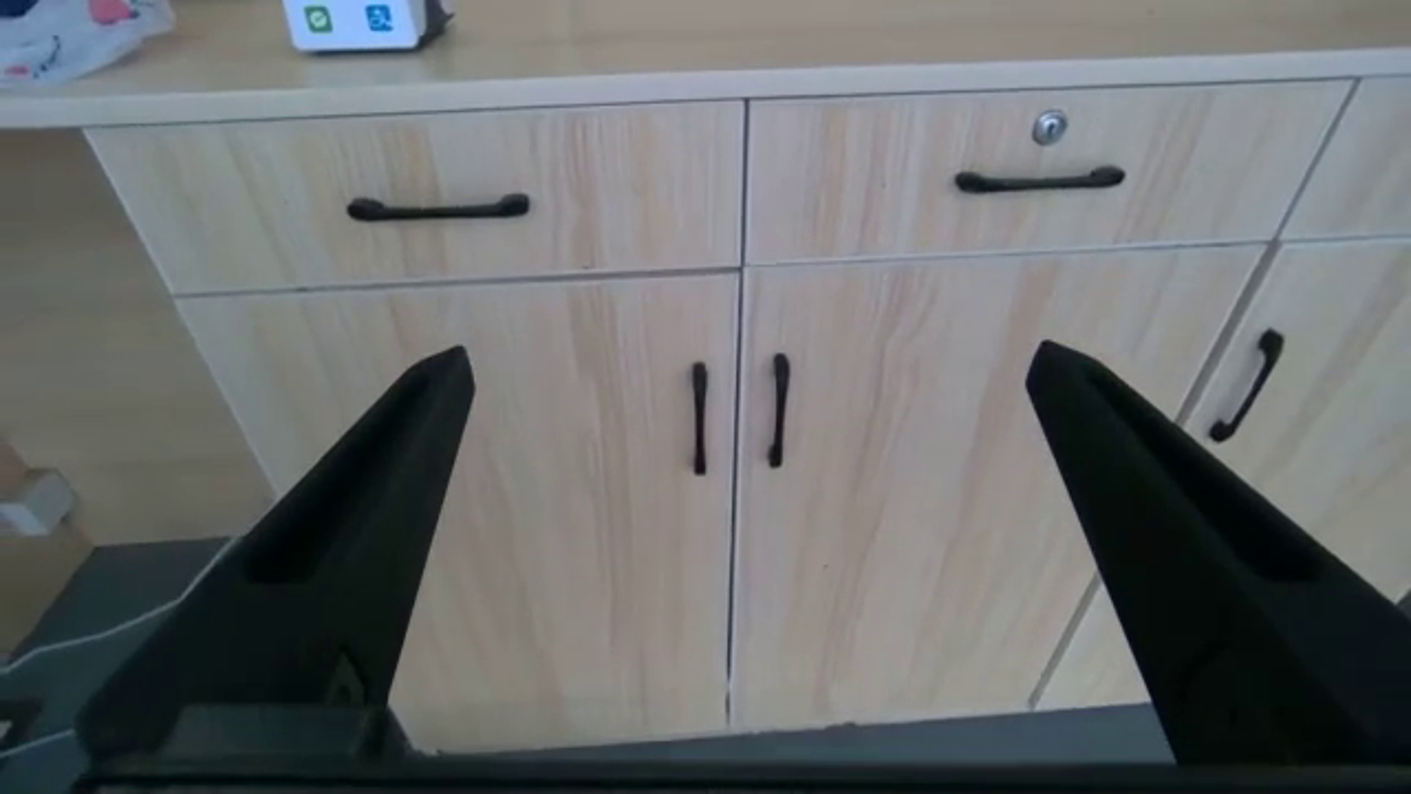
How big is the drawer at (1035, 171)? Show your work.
Actual size ≈ 44.8 cm
Edge pixels: (750, 183), (1309, 161)
Size in the image = √((1309 - 750)² + (183 - 161)²) = 559 px
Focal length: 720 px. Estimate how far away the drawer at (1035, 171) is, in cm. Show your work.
Distance from the camera = focal length · actual size / size in the image = 720 · 44.8 / 559 = 57.7 cm
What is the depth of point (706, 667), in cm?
101.5
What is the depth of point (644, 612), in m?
0.913
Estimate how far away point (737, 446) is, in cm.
72.7
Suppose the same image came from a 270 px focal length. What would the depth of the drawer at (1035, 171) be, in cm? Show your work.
Distance from the camera = focal length · actual size / size in the image = 270 · 44.8 / 559 = 21.6 cm
